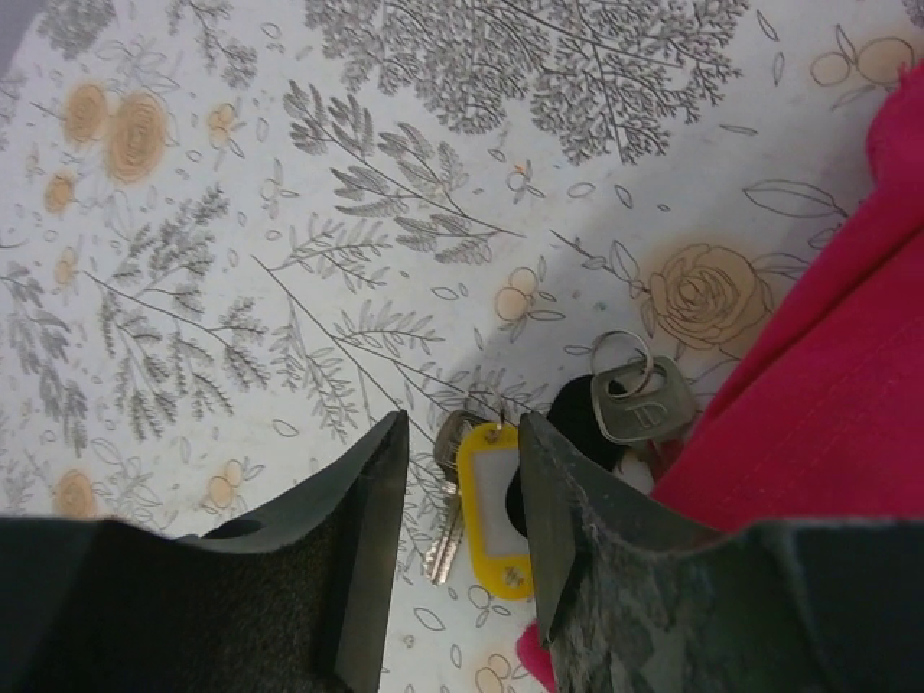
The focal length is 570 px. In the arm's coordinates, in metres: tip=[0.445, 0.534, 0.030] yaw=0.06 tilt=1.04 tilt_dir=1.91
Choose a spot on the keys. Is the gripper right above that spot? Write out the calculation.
Keys: pixel (498, 507)
Spot straight below the gripper: (485, 422)
Gap right in the image ~ 0.004 m
Gap up in the image ~ -0.024 m
Image right, in the arm's axes = (cos(yaw), sin(yaw)) = (cos(0.06), sin(0.06)) = (0.998, 0.060)
Image up, in the arm's axes = (-sin(yaw), cos(yaw)) = (-0.060, 0.998)
Move = gap right * image right + gap up * image up = 0.004 * (0.998, 0.060) + (-0.024) * (-0.060, 0.998) = (0.005, -0.024) m
Target = tip + move = (0.445, 0.534) + (0.005, -0.024) = (0.450, 0.510) m
Distance to move = sqrt(0.005**2 + (-0.024)**2) = 0.025 m
Lined up (within 0.02 m)? 0.025 >= 0.02, so no
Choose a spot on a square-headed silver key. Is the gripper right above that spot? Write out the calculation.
Square-headed silver key: pixel (644, 400)
Spot straight below the gripper: (485, 422)
Gap right in the image ~ 0.044 m
Gap up in the image ~ 0.006 m
Image right, in the arm's axes = (cos(yaw), sin(yaw)) = (cos(0.06), sin(0.06)) = (0.998, 0.060)
Image up, in the arm's axes = (-sin(yaw), cos(yaw)) = (-0.060, 0.998)
Move = gap right * image right + gap up * image up = 0.044 * (0.998, 0.060) + 0.006 * (-0.060, 0.998) = (0.044, 0.009) m
Target = tip + move = (0.445, 0.534) + (0.044, 0.009) = (0.489, 0.543) m
Distance to move = sqrt(0.044**2 + 0.009**2) = 0.045 m
Lined up (within 0.02 m)? 0.045 >= 0.02, so no
